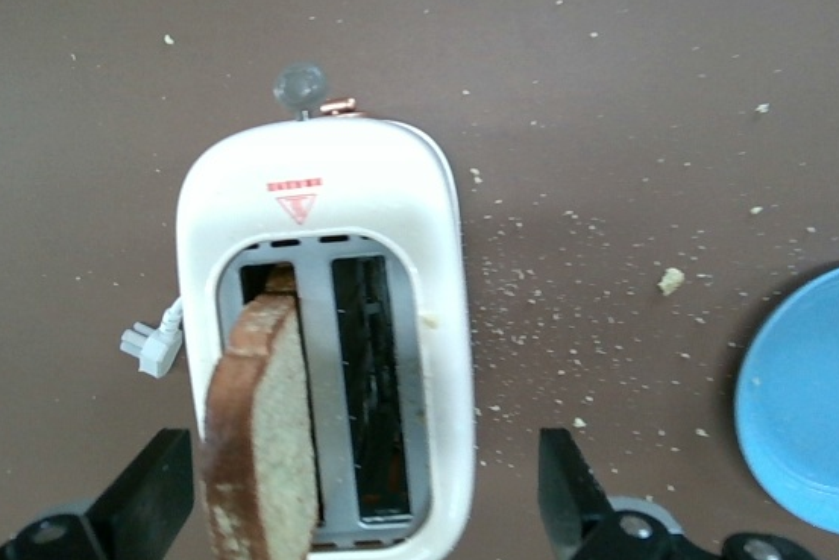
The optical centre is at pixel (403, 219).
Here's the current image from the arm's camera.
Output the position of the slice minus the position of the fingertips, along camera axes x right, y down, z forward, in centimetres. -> (-4.0, 1.9, 3.9)
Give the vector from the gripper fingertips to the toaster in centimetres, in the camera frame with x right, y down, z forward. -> (-1.7, -7.2, 8.8)
